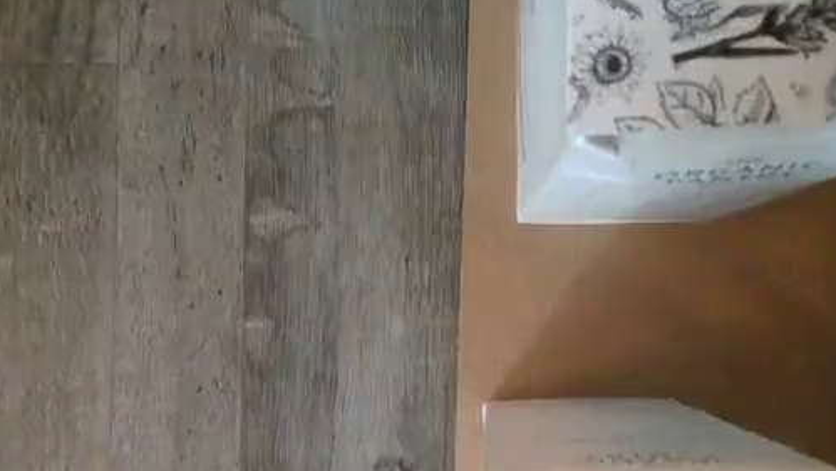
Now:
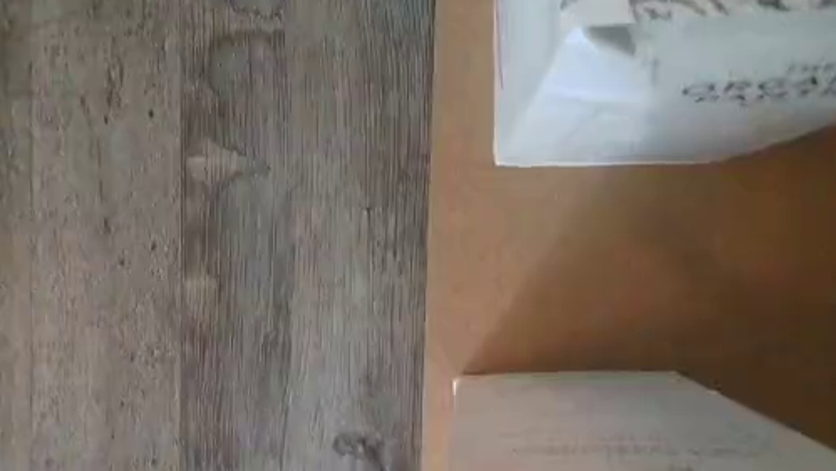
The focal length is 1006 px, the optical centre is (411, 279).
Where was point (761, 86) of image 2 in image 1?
[711, 173]
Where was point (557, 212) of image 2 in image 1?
[570, 262]
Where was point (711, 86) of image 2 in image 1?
[675, 173]
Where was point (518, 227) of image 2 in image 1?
[537, 275]
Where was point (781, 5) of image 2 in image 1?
[715, 123]
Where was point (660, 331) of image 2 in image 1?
[659, 364]
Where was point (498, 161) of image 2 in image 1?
[520, 219]
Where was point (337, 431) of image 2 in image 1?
[378, 455]
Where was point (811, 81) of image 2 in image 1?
[747, 169]
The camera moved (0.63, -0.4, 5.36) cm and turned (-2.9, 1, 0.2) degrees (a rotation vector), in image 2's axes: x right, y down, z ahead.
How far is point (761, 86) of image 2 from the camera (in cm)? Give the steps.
Match in image 1: (711, 173)
Lens distortion: small
With the camera's turn undone = (711, 173) rotated by (2.9, -1, -0.2) degrees = (693, 121)
Disparity in x = 693 - 761 = -68 px
Pixels from centre = 693 - 411 = 282 px
Depth = (focal length · move right - pixels from centre · move ahead) / disparity = (1006 · 0.63 - 282 · 5.36) / (-68) = (633.78 - 1511.52) / (-68) = -877.74 / (-68) = 12.9 cm
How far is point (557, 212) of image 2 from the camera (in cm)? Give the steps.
Match in image 1: (570, 262)
Lens distortion: small
With the camera's turn undone = (570, 262) rotated by (2.9, -1, -0.2) degrees = (552, 211)
Disparity in x = 552 - 557 = -5 px, too small to triangulate
Estimated depth ≈ 30.0 cm
